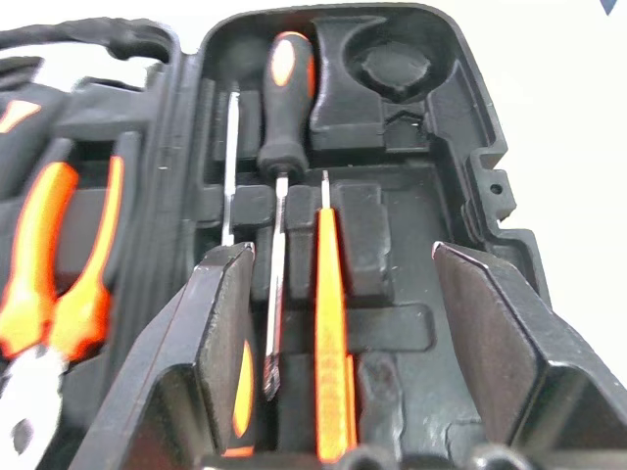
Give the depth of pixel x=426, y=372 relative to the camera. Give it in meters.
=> Estimated at 0.149 meters.
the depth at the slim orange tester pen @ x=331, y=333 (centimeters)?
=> The camera is 13.8 centimeters from the slim orange tester pen @ x=331, y=333.
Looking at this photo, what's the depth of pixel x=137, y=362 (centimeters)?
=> 6.7 centimeters from the camera.
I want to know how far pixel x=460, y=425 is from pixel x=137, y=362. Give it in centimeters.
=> Looks like 12.1 centimeters.
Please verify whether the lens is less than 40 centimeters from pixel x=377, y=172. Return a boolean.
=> true
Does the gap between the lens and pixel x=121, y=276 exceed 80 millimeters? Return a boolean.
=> true
